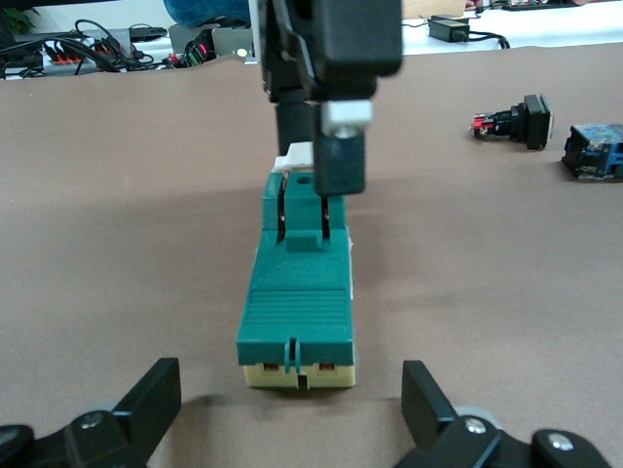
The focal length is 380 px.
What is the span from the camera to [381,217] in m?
0.248

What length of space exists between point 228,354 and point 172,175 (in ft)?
0.651

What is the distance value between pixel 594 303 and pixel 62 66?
898 mm

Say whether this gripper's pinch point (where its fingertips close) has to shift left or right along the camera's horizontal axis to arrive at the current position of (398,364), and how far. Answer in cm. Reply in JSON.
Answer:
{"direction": "right", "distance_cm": 4.6}

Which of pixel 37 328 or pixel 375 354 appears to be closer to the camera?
pixel 375 354

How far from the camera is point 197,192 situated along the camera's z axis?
0.289 metres

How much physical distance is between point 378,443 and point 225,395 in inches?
2.42

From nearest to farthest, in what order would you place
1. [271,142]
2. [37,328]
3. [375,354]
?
1. [375,354]
2. [37,328]
3. [271,142]

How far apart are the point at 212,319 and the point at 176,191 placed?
144mm

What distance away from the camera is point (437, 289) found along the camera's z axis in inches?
7.59

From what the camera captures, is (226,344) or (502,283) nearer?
(226,344)

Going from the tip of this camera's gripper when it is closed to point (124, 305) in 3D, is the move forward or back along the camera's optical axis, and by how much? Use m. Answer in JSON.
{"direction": "forward", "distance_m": 0.030}

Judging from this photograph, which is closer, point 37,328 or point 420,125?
point 37,328

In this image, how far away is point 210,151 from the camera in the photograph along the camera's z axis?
35.2 cm

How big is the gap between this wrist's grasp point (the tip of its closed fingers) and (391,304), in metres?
0.060

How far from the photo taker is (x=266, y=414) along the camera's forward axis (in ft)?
0.468

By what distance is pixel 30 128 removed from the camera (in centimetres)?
43.5

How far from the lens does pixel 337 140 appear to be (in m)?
0.154

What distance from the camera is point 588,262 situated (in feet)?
0.665

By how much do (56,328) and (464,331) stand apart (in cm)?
19.5

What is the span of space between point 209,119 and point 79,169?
0.150 m

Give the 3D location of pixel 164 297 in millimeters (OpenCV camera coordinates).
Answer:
(-79, 31, 198)

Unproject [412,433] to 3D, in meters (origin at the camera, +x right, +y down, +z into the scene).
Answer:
(0.035, 0.070, 0.134)

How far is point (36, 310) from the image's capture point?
0.194 meters

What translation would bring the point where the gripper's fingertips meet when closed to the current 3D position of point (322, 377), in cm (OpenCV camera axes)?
(1.3, -0.9, -1.9)

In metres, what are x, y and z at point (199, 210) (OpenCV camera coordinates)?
(-0.082, -0.020, 0.267)

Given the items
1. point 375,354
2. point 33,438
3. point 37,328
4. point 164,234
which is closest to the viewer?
point 33,438
